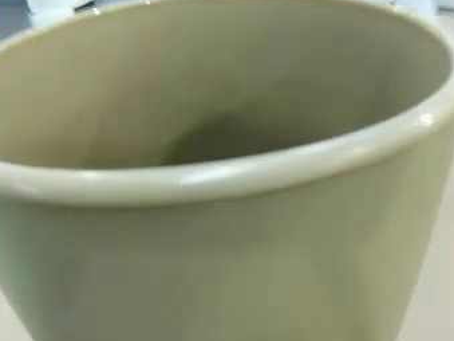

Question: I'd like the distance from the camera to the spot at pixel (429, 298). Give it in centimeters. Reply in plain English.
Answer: The z-distance from the camera to the spot at pixel (429, 298) is 31.3 centimeters.

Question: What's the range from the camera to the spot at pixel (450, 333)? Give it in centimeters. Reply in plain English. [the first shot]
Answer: The estimated depth of the spot at pixel (450, 333) from the camera is 28.7 centimeters.

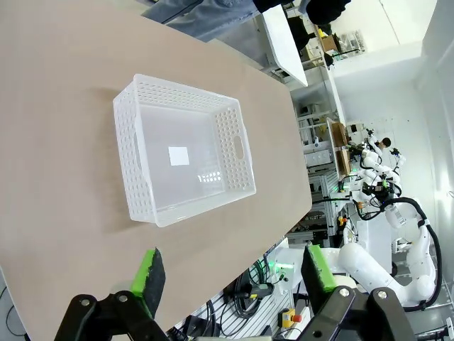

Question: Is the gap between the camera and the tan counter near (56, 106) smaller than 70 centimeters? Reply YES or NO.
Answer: YES

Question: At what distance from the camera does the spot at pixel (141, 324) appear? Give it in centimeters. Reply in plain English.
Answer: The depth at the spot at pixel (141, 324) is 7.9 centimeters.

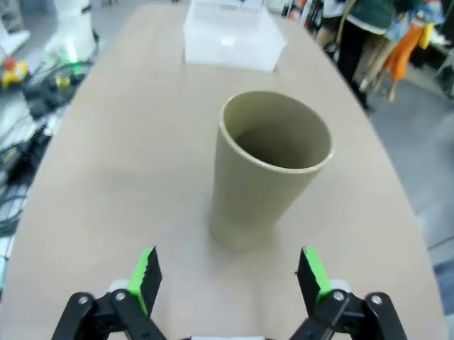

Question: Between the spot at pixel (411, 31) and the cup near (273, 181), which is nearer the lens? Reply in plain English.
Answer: Measured from the camera, the closer of the cup near (273, 181) and the spot at pixel (411, 31) is the cup near (273, 181).

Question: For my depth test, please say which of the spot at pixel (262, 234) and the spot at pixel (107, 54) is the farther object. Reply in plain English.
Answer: Of the two, the spot at pixel (262, 234) and the spot at pixel (107, 54), the farther is the spot at pixel (107, 54).

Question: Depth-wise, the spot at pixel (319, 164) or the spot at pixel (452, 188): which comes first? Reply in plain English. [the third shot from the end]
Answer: For the spot at pixel (319, 164) versus the spot at pixel (452, 188), closer to the camera is the spot at pixel (319, 164).

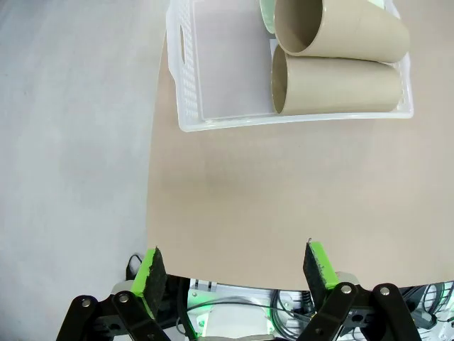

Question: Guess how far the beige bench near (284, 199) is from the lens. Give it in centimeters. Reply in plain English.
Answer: The range from the camera to the beige bench near (284, 199) is 35.8 centimeters.

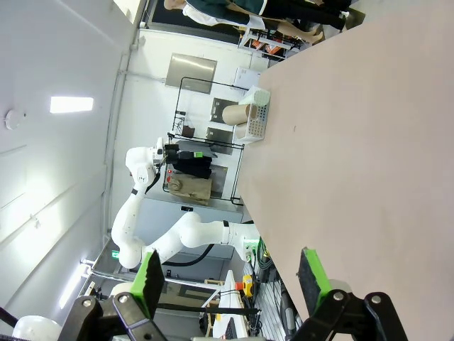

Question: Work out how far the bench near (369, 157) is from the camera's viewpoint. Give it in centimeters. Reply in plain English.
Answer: From the lens, the bench near (369, 157) is about 36.3 centimeters away.

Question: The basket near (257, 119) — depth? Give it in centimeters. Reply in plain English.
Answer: Measured from the camera, the basket near (257, 119) is 96.5 centimeters away.

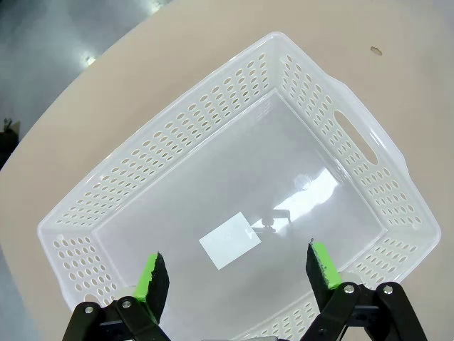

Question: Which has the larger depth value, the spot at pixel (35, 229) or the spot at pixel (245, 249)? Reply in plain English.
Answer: Measured from the camera, the farther of the spot at pixel (35, 229) and the spot at pixel (245, 249) is the spot at pixel (35, 229).

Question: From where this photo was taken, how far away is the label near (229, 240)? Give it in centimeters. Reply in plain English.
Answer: The distance from the camera to the label near (229, 240) comes out to 24.0 centimeters.

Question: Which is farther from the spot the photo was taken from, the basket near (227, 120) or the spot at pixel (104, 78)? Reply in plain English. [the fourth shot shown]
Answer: From the camera's viewpoint, the farther of the basket near (227, 120) and the spot at pixel (104, 78) is the spot at pixel (104, 78).

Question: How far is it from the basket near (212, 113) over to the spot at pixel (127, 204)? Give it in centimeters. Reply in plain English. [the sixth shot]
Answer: Measured point to point, the basket near (212, 113) and the spot at pixel (127, 204) are 13.2 centimeters apart.

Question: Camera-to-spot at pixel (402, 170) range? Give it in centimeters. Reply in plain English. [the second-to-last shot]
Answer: The estimated depth of the spot at pixel (402, 170) from the camera is 28.8 centimeters.

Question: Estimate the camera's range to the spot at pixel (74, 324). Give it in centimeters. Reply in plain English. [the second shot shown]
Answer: The distance from the camera to the spot at pixel (74, 324) is 7.3 centimeters.

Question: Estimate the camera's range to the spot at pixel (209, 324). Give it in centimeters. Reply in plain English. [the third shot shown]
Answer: The spot at pixel (209, 324) lies at roughly 22.9 centimeters from the camera.

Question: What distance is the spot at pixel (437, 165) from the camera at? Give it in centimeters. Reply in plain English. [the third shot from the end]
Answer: The distance from the camera to the spot at pixel (437, 165) is 33.9 centimeters.

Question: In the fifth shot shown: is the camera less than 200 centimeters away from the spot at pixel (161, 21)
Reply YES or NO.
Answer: NO

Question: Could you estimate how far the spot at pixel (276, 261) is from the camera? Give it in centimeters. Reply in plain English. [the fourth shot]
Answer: Relative to the camera, the spot at pixel (276, 261) sits at a depth of 37.3 centimeters.

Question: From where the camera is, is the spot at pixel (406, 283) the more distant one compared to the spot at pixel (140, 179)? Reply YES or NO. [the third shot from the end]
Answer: NO

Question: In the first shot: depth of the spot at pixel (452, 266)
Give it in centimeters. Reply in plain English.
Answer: From where the picture was taken, the spot at pixel (452, 266) is about 33.5 centimeters away.

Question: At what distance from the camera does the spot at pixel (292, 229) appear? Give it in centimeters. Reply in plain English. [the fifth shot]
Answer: The distance from the camera to the spot at pixel (292, 229) comes out to 60.0 centimeters.

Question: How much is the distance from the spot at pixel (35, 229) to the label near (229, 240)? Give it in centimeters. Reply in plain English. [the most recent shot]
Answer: The direct distance between the spot at pixel (35, 229) and the label near (229, 240) works out to 26.5 centimeters.

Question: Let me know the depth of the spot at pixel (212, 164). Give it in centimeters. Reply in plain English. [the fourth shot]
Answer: The estimated depth of the spot at pixel (212, 164) from the camera is 35.6 centimeters.

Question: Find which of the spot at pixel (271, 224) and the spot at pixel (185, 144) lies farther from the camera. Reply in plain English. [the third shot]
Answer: In terms of distance to the camera, between the spot at pixel (271, 224) and the spot at pixel (185, 144) the larger belongs to the spot at pixel (185, 144).

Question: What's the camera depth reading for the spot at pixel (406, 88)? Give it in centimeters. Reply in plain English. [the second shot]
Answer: The depth of the spot at pixel (406, 88) is 289.0 centimeters.

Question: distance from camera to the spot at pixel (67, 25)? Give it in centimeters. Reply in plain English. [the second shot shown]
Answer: From the lens, the spot at pixel (67, 25) is about 30.2 centimeters away.

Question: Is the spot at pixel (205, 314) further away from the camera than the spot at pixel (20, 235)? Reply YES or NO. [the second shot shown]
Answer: YES

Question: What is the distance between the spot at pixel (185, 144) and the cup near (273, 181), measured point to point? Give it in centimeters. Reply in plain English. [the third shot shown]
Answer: The distance of the spot at pixel (185, 144) from the cup near (273, 181) is about 22.8 centimeters.

